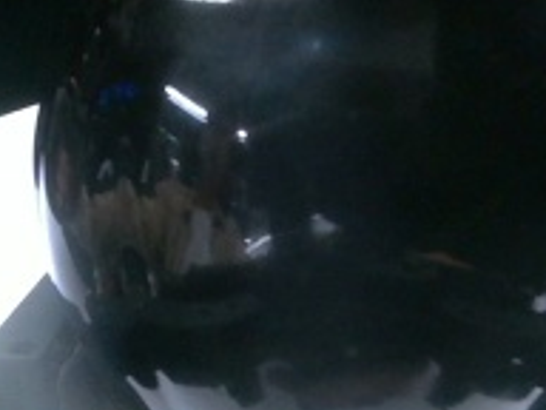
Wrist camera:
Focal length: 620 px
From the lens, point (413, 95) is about 46 mm away.
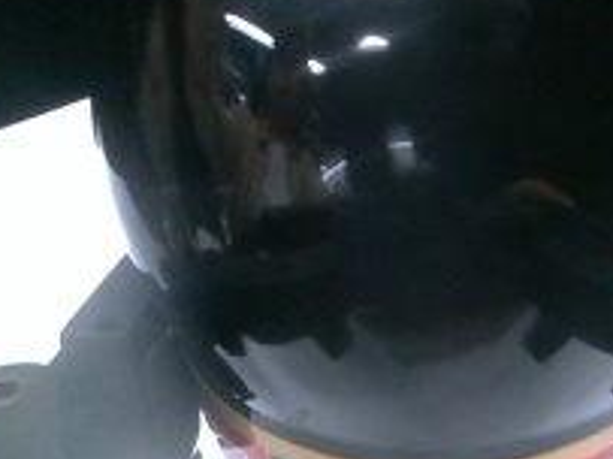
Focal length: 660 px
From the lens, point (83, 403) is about 72 mm away.
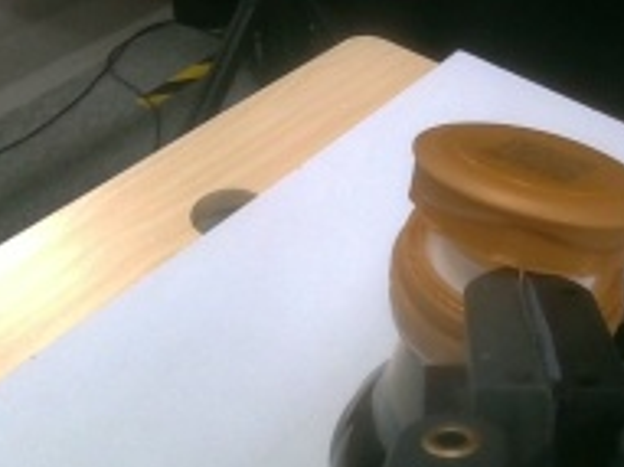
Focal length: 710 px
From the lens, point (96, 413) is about 365 mm away.
